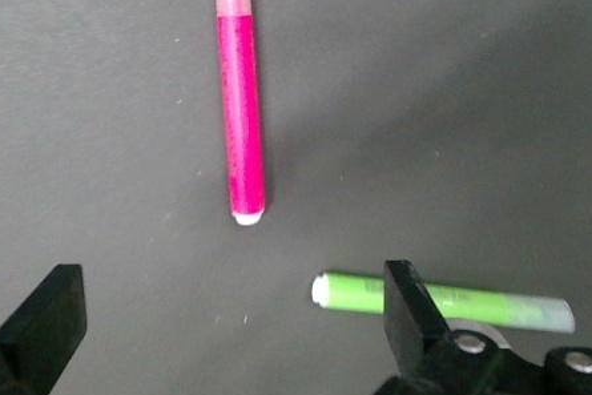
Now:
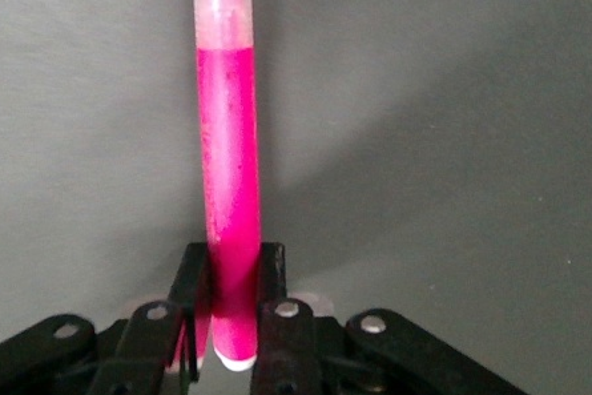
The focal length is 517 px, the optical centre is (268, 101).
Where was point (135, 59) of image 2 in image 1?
[125, 29]
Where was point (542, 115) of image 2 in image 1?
[398, 46]
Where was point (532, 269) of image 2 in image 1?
[412, 158]
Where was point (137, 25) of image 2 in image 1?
[125, 8]
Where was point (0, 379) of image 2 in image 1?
on the gripper
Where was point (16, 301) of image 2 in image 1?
[59, 202]
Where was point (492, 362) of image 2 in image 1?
[395, 231]
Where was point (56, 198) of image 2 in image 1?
[81, 127]
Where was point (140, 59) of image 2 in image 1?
[128, 29]
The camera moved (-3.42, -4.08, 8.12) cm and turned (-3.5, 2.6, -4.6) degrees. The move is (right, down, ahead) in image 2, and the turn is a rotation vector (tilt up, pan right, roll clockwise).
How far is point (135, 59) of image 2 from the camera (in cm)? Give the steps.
In image 1: (125, 29)
Lens distortion: small
Corrected for the turn = (125, 29) rotated by (3.5, -2.6, 4.6) degrees = (105, -17)
Disparity in y = -17 - 59 = -76 px
Pixels from centre = -17 - 101 = -118 px
Depth = (focal length * move down - pixels from centre * move ahead) / disparity = (517 * (-4.08) - (-118) * 8.12) / (-76) = (-2109.36 - (-958.16)) / (-76) = -1151.2 / (-76) = 15.1 cm
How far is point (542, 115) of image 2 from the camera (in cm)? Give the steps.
In image 1: (398, 46)
Lens distortion: small
Corrected for the turn = (398, 46) rotated by (3.5, -2.6, 4.6) degrees = (379, 24)
Disparity in x = 379 - 542 = -163 px
Pixels from centre = 379 - 268 = 111 px
Depth = (focal length * move right - pixels from centre * move ahead) / disparity = (517 * (-3.42) - 111 * 8.12) / (-163) = (-1768.14 - 901.32) / (-163) = -2669.46 / (-163) = 16.4 cm
